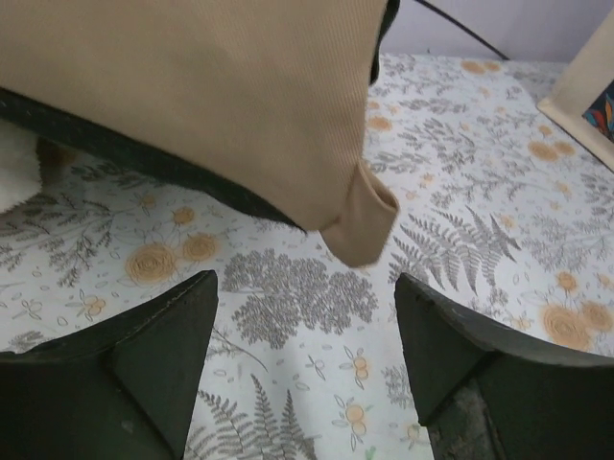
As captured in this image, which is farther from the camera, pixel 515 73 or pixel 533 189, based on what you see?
pixel 515 73

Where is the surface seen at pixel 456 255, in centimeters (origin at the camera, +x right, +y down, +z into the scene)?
(14.4, 2.1, 36.4)

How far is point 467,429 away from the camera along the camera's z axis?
8.1 cm

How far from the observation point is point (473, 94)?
0.557 metres

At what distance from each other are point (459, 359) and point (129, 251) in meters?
0.293

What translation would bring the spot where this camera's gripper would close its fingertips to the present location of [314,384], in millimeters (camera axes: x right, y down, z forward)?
(6, 91, 122)

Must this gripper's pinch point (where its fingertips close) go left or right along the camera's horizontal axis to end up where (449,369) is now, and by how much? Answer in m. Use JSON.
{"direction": "right", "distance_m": 0.037}

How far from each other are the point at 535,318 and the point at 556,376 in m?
0.333

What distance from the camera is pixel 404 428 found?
26.1 cm

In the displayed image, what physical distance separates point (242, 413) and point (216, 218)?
0.171 m

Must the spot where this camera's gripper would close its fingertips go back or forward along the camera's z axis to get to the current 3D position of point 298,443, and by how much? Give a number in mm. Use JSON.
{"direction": "forward", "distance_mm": 97}

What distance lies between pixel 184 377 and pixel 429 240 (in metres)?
0.304

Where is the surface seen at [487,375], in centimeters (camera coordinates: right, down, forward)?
(3.5, 2.8, 7.2)

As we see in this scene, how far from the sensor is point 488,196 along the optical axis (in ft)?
1.386

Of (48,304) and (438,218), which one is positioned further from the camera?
(438,218)

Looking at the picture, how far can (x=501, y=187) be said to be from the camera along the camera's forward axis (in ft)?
1.428

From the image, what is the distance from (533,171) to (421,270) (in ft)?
0.790

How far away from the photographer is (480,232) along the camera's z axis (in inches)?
15.25

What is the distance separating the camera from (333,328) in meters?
0.299

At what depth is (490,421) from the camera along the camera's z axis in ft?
0.233

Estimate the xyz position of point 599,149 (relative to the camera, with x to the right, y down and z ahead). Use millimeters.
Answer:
(394, -115, 501)

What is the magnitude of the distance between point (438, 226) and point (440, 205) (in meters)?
0.031

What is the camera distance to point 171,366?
0.102m

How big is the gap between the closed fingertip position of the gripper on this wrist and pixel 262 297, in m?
0.164

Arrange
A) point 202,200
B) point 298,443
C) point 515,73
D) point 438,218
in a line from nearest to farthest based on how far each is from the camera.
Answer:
point 298,443, point 202,200, point 438,218, point 515,73

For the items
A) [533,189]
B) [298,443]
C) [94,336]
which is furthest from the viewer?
[533,189]

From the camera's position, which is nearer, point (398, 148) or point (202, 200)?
point (202, 200)
